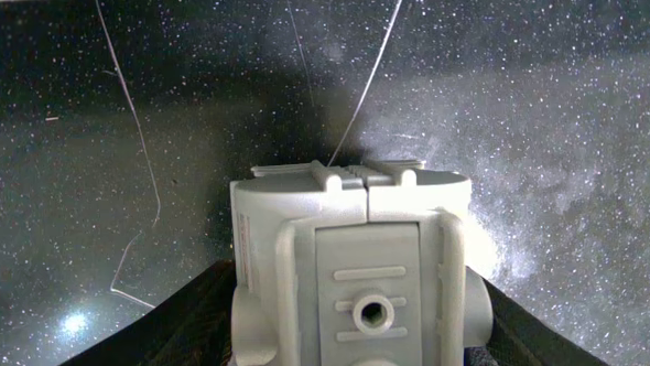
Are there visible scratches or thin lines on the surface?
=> Yes, several thin pale lines run across it.
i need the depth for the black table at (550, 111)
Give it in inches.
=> 5.1
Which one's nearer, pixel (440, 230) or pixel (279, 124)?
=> pixel (440, 230)
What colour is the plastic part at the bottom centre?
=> Light grey.
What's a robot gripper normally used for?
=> It's used for grasping, holding and moving objects.
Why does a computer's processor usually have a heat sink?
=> It draws heat away from the chip so it doesn't overheat.
